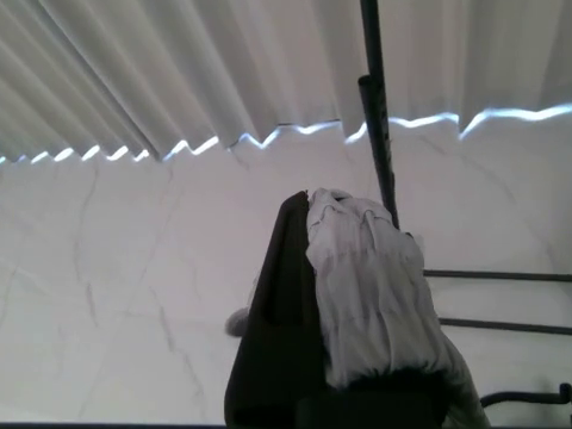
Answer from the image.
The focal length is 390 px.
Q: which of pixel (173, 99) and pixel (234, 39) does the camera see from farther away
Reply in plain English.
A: Out of pixel (173, 99) and pixel (234, 39), the one further from the camera is pixel (173, 99).
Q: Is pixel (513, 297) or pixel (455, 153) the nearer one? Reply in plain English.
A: Comparing pixel (513, 297) with pixel (455, 153), the nearer to the camera is pixel (513, 297).
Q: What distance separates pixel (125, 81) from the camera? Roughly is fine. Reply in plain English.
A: From the lens, pixel (125, 81) is about 1.5 m away.
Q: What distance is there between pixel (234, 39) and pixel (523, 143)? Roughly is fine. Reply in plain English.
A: The vector from pixel (234, 39) to pixel (523, 143) has a length of 1.1 m.
